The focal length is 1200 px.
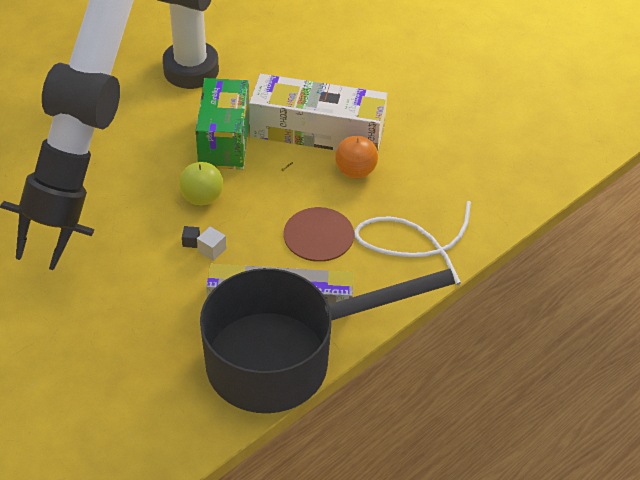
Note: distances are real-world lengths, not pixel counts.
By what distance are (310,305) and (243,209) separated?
0.818ft

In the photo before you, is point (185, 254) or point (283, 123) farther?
point (283, 123)

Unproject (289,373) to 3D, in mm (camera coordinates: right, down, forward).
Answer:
(-38, 167, 1505)

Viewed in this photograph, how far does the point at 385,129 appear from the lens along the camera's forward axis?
192.5 cm

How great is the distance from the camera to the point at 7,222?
1.776 metres

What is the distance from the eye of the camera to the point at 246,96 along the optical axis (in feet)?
6.077

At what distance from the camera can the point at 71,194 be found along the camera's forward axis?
5.116 feet

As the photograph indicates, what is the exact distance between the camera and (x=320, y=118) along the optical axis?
1845mm

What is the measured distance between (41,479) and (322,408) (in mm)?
1181

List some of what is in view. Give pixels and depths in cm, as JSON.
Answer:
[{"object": "box", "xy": [223, 123], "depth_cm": 181.1}, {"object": "cube", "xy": [211, 243], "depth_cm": 171.9}]

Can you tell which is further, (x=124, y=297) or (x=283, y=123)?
(x=283, y=123)

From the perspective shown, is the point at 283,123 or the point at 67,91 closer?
the point at 67,91

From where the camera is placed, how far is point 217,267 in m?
1.676

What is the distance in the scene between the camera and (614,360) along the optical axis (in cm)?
272.2

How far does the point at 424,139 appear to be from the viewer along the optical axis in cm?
191.2

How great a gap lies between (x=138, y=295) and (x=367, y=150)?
409 millimetres

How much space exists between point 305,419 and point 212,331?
40.24 inches

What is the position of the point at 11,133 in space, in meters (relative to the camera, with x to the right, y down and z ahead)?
(-0.488, -0.168, 1.901)
